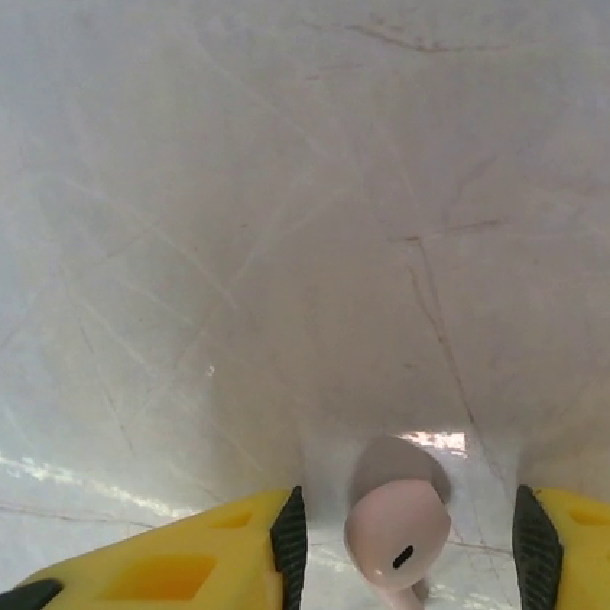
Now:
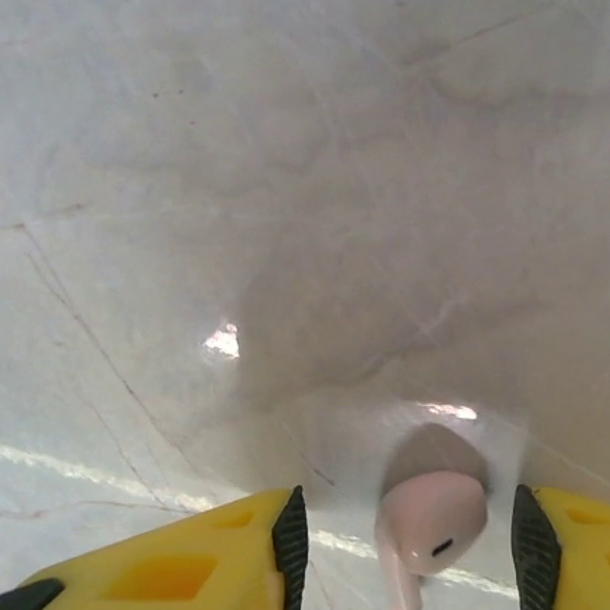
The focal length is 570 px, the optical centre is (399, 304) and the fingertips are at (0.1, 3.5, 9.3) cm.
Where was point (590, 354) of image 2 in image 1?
out of view
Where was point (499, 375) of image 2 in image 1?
out of view
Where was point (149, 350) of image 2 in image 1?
[511, 378]
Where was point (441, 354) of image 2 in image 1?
out of view
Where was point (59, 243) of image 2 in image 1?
[453, 259]
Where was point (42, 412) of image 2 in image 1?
[358, 438]
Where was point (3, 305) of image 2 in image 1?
[359, 321]
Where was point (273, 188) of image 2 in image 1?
out of view
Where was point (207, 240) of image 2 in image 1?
out of view
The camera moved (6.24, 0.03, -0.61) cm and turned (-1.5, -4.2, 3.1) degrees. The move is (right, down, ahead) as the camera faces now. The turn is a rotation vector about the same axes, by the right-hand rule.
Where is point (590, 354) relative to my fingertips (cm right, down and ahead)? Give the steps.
Same point in image 1: out of view, so can't triangulate
Estimated depth: about 8.1 cm
Right of the camera = (x - centre x) * depth / focal length = (590 - 399) * 8.1 / 570 = 2.7 cm
Down from the camera = (y - centre y) * depth / focal length = (354 - 304) * 8.1 / 570 = 0.7 cm
Offset = (right, down, depth) - fingertips = (2.7, 0.7, 8.1) - (0.1, 3.5, 9.3) = (2.6, -2.8, -1.2) cm
Would closing now pinch that exact spot? no
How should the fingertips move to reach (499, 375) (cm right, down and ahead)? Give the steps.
Same point in image 1: out of view, so can't triangulate
Estimated depth: about 8.4 cm
Right of the camera = (x - centre x) * depth / focal length = (499 - 399) * 8.4 / 570 = 1.5 cm
Down from the camera = (y - centre y) * depth / focal length = (375 - 304) * 8.4 / 570 = 1.0 cm
Offset = (right, down, depth) - fingertips = (1.5, 1.0, 8.4) - (0.1, 3.5, 9.3) = (1.4, -2.5, -0.9) cm
Would closing now pinch that exact spot? no
